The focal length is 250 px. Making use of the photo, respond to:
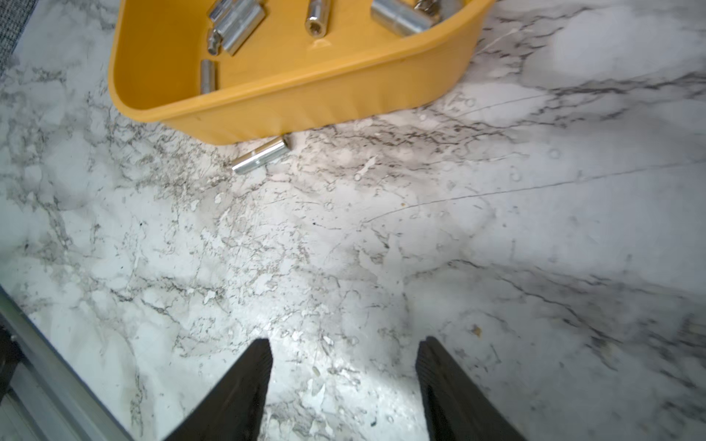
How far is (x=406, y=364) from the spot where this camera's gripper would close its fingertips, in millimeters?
64

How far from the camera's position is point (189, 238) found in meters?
0.207

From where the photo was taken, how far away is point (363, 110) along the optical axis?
0.158 metres

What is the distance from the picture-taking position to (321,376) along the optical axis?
15.4 cm

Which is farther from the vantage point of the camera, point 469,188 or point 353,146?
point 353,146

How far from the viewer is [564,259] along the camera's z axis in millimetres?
128

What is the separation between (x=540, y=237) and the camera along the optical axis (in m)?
0.133

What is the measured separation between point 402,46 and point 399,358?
0.149 meters

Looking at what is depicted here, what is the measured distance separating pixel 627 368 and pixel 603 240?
0.055 m

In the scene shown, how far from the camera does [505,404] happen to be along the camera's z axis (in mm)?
124

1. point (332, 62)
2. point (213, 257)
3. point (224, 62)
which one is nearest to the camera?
point (332, 62)

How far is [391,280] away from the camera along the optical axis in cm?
15.2

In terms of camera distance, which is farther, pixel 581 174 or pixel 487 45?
pixel 487 45

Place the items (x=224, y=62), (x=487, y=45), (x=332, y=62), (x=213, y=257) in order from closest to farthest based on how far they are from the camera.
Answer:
1. (x=332, y=62)
2. (x=487, y=45)
3. (x=213, y=257)
4. (x=224, y=62)

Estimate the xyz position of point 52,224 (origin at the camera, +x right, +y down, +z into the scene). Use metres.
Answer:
(-0.321, 0.010, 0.270)

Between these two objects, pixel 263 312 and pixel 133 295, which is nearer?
pixel 263 312

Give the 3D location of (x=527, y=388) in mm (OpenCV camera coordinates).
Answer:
(91, 81, 123)

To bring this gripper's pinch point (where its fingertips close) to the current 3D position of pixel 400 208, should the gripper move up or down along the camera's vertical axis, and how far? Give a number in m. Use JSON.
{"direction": "up", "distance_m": 0.055}

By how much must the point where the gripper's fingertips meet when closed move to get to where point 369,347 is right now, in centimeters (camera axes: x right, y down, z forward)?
(1.4, 2.3, 5.3)

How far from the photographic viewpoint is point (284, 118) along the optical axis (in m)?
0.161

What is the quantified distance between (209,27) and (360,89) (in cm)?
19.9

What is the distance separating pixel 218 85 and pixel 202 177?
0.080 metres

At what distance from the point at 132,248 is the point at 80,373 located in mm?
108

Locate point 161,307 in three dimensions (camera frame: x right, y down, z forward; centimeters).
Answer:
(-15.0, 7.1, 20.2)

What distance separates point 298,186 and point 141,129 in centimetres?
19.8

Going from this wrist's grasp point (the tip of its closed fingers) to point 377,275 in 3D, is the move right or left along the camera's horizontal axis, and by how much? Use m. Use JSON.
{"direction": "right", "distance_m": 0.020}

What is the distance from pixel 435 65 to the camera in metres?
0.122
